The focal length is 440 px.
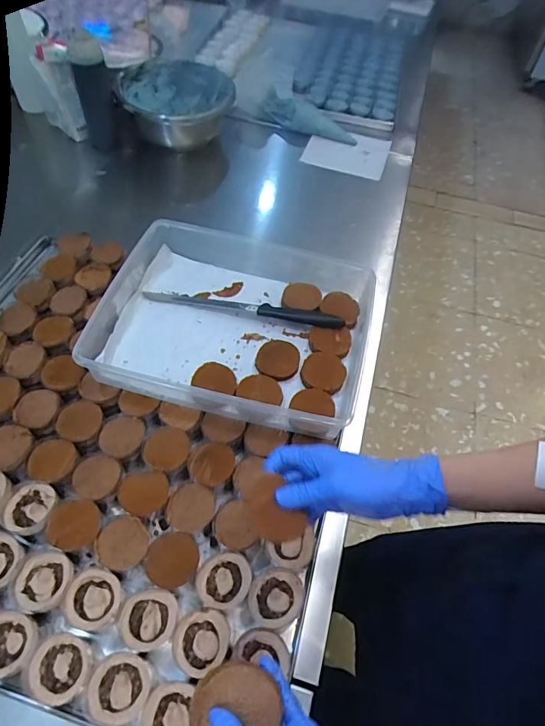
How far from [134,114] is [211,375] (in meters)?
0.698

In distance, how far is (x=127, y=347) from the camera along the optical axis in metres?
0.613

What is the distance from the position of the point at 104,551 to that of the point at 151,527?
0.074 m

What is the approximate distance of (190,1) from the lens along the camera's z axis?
1530mm

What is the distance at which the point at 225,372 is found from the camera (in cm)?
59.2

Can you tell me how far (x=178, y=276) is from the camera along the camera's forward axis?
0.691m

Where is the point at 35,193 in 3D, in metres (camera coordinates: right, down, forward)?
(-0.613, -0.439, 1.126)

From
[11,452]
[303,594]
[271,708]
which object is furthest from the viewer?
[11,452]

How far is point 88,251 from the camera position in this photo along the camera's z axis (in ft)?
2.420

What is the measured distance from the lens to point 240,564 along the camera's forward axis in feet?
1.603

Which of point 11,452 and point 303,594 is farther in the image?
point 11,452

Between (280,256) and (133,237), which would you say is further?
(133,237)

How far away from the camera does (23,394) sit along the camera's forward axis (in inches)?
22.75

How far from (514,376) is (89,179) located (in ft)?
5.141

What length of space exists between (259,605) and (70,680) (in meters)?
0.193

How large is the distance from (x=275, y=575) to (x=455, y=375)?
1.350 meters

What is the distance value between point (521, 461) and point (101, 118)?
1.041 metres

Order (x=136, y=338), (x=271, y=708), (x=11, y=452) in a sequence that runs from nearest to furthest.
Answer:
(x=271, y=708) < (x=11, y=452) < (x=136, y=338)

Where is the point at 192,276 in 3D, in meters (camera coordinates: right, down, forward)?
(-0.127, -0.137, 0.693)

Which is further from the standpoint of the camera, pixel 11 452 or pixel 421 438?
pixel 421 438

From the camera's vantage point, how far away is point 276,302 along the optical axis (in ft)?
2.219

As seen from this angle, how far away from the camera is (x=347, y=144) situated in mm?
1089

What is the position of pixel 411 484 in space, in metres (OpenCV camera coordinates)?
(0.119, 0.104, 0.374)
